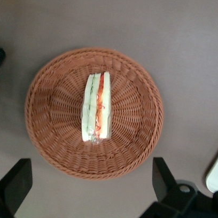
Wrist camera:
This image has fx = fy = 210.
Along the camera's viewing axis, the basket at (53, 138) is nineteen inches out.
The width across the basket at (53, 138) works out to twelve inches.
